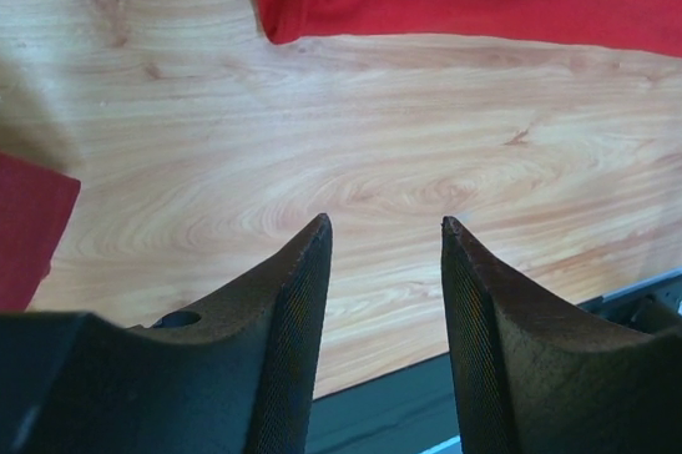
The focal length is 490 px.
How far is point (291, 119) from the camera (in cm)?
27.7
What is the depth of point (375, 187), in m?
0.327
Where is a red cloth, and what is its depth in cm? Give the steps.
Position in the image: (26, 198)
Edge pixels: (30, 165), (30, 299)
Apparent size = 299 - 165 = 134 px
Real size ≈ 5.2 cm
Distance from the camera = focal length · real size / apparent size = 490 · 5.2 / 134 = 19.0 cm
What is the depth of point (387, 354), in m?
0.399
